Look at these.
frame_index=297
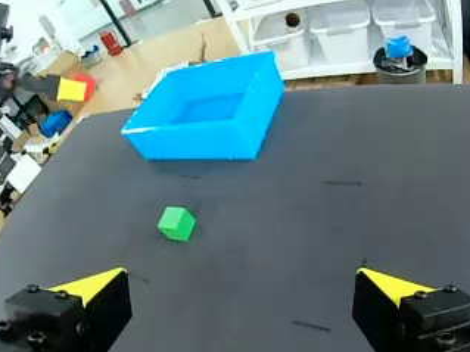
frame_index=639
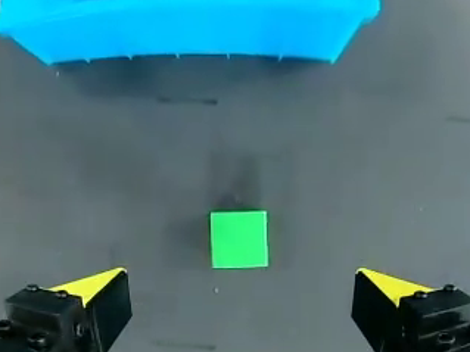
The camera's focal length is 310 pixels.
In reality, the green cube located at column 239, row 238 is 29mm wide.
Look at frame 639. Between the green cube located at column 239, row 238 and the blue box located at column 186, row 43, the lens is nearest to the green cube.
